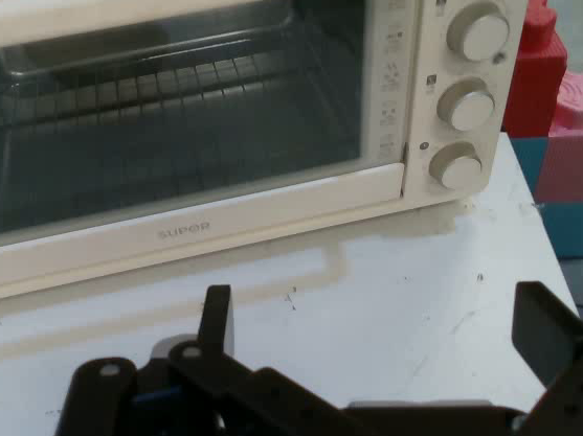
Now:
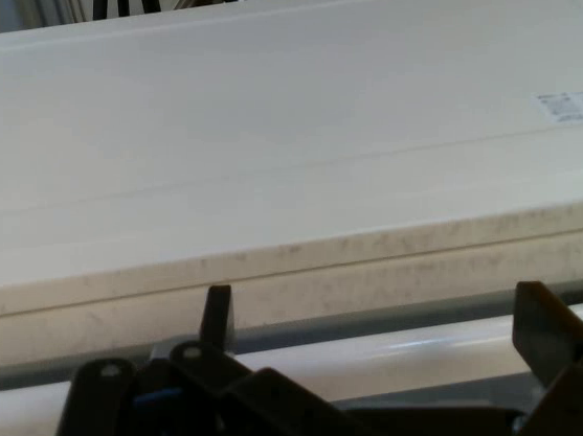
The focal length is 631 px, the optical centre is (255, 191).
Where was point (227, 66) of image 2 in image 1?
out of view
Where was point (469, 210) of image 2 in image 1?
out of view
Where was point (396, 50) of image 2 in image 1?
out of view
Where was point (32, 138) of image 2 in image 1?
out of view
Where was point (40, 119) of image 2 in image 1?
out of view
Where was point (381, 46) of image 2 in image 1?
out of view
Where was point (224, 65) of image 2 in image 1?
out of view
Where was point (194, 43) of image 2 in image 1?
out of view
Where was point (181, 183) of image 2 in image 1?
out of view
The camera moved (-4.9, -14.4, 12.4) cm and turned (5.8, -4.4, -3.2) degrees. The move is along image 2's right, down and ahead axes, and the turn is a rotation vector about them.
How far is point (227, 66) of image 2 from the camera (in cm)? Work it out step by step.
In image 1: out of view, so can't triangulate
Estimated depth ≈ 42.6 cm
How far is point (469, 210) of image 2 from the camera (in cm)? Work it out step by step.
In image 1: out of view, so can't triangulate
Estimated depth ≈ 27.6 cm
